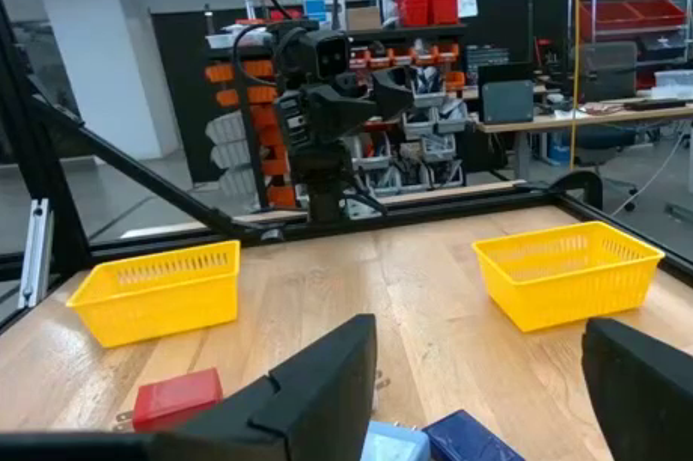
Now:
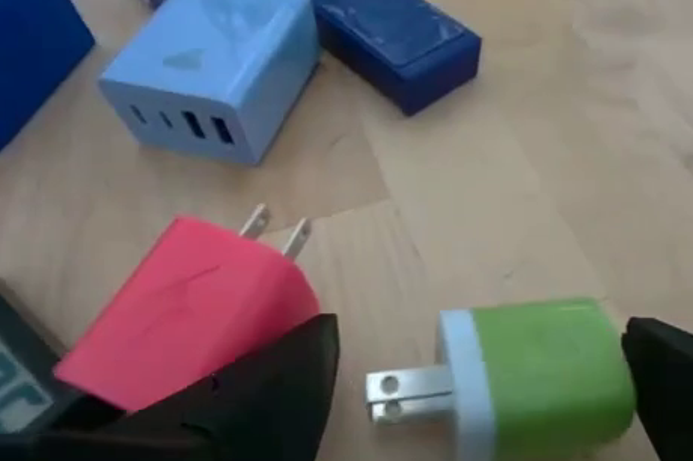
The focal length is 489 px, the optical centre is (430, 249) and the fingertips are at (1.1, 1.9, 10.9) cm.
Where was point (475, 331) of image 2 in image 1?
out of view
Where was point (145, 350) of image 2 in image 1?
out of view
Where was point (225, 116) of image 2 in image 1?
out of view
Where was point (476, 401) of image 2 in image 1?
out of view
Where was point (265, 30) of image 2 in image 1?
[405, 458]
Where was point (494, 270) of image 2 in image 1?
out of view
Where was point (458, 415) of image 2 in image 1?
out of view
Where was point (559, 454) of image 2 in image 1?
out of view
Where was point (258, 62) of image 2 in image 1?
out of view
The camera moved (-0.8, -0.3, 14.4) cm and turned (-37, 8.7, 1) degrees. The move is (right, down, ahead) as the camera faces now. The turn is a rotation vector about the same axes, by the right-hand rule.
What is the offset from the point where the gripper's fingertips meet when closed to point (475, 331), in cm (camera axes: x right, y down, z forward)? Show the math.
In image 1: out of view, so can't triangulate
Depth ≈ 10.1 cm
Right of the camera = (x - centre x) * depth / focal length = (475 - 430) * 10.1 / 489 = 0.9 cm
Down from the camera = (y - centre y) * depth / focal length = (331 - 249) * 10.1 / 489 = 1.7 cm
Offset = (right, down, depth) - fingertips = (0.9, 1.7, 10.1) - (1.1, 1.9, 10.9) = (-0.2, -0.2, -0.8) cm
Is that point where the fingertips would close? yes
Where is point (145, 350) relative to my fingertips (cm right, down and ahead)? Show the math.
In image 1: out of view, so can't triangulate
Depth ≈ 9.2 cm
Right of the camera = (x - centre x) * depth / focal length = (145 - 430) * 9.2 / 489 = -5.4 cm
Down from the camera = (y - centre y) * depth / focal length = (350 - 249) * 9.2 / 489 = 1.9 cm
Offset = (right, down, depth) - fingertips = (-5.4, 1.9, 9.2) - (1.1, 1.9, 10.9) = (-6.5, 0.0, -1.7) cm
Is that point where the fingertips would close? no
